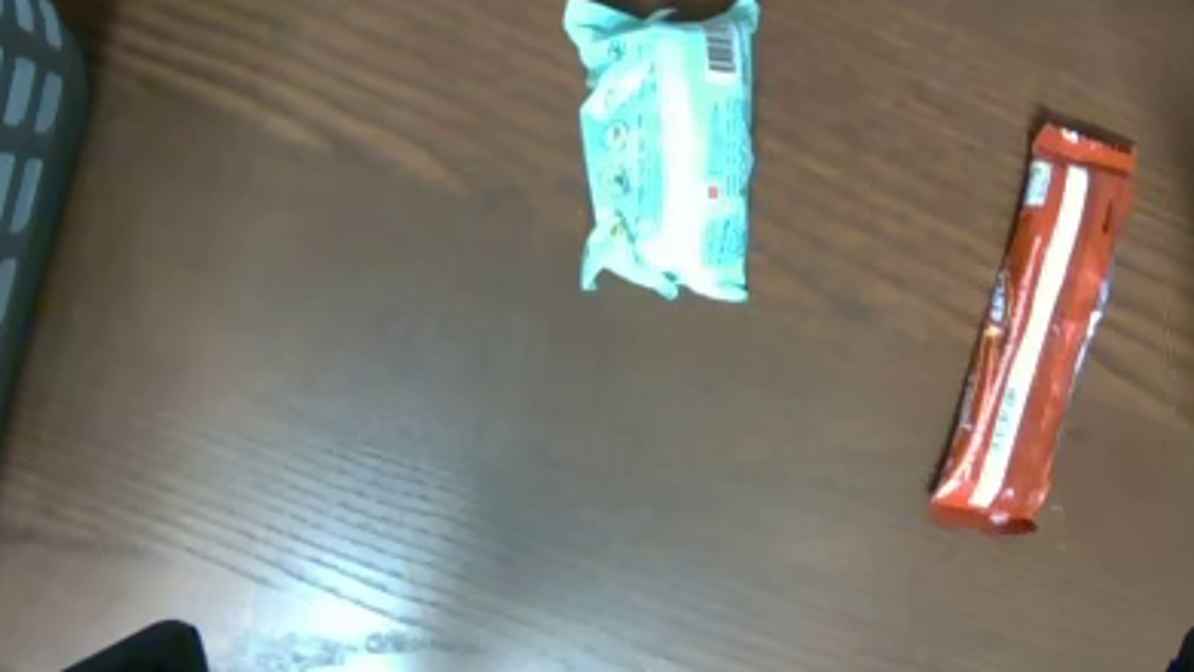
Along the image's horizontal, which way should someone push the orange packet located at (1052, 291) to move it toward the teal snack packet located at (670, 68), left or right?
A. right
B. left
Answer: B
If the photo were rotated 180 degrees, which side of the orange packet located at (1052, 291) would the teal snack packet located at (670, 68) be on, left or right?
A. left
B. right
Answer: B
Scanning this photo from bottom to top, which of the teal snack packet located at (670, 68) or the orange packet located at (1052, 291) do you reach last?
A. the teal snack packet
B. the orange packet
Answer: A
